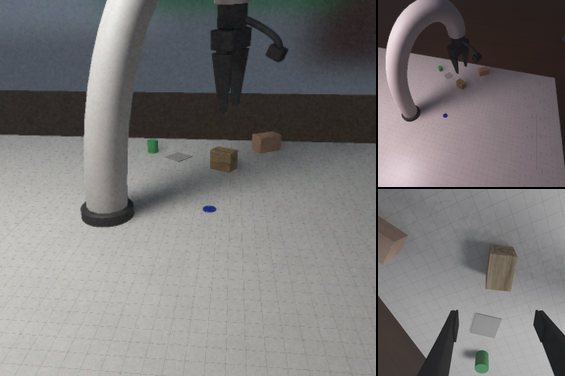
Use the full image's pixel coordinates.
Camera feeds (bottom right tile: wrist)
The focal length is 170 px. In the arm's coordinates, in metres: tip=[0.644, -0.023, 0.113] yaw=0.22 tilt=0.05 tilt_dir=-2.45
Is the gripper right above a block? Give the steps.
Block: at (500, 268)
Spot straight below the gripper: (493, 270)
Offset right in the image ≈ 0.009 m
Offset up in the image ≈ 0.003 m
Image right, in the arm's axes = (cos(yaw), sin(yaw)) = (cos(0.22), sin(0.22)) = (0.976, 0.218)
Image up, in the arm's axes = (-sin(yaw), cos(yaw)) = (-0.218, 0.976)
Move = offset right * image right + offset up * image up = 0.009 * (0.976, 0.218) + 0.003 * (-0.218, 0.976) = (0.008, 0.005) m
Target = tip + move = (0.644, -0.023) + (0.008, 0.005) = (0.652, -0.018) m
Length of the move = sqrt(0.008^2 + 0.005^2) = 0.009 m
Lined up (within 0.02 m)? 0.009 < 0.02, so yes
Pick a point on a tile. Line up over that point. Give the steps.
Tile: at (485, 325)
Spot straight below the gripper: (493, 270)
Offset right in the image ≈ -0.008 m
Offset up in the image ≈ -0.127 m
Image right, in the arm's axes = (cos(yaw), sin(yaw)) = (cos(0.22), sin(0.22)) = (0.976, 0.218)
Image up, in the arm's axes = (-sin(yaw), cos(yaw)) = (-0.218, 0.976)
Move = offset right * image right + offset up * image up = -0.008 * (0.976, 0.218) + (-0.127) * (-0.218, 0.976) = (0.020, -0.126) m
Target = tip + move = (0.644, -0.023) + (0.020, -0.126) = (0.664, -0.149) m
Length of the move = sqrt(0.020^2 + (-0.126)^2) = 0.128 m
Lined up to begin with (within 0.02 m)? 0.128 >= 0.02, so no
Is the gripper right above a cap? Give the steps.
Cap: at (481, 362)
Spot straight below the gripper: (493, 270)
Offset right in the image ≈ -0.014 m
Offset up in the image ≈ -0.193 m
Image right, in the arm's axes = (cos(yaw), sin(yaw)) = (cos(0.22), sin(0.22)) = (0.976, 0.218)
Image up, in the arm's axes = (-sin(yaw), cos(yaw)) = (-0.218, 0.976)
Move = offset right * image right + offset up * image up = -0.014 * (0.976, 0.218) + (-0.193) * (-0.218, 0.976) = (0.028, -0.191) m
Target = tip + move = (0.644, -0.023) + (0.028, -0.191) = (0.672, -0.214) m
Length of the move = sqrt(0.028^2 + (-0.191)^2) = 0.193 m
Lined up (within 0.02 m)? 0.193 >= 0.02, so no
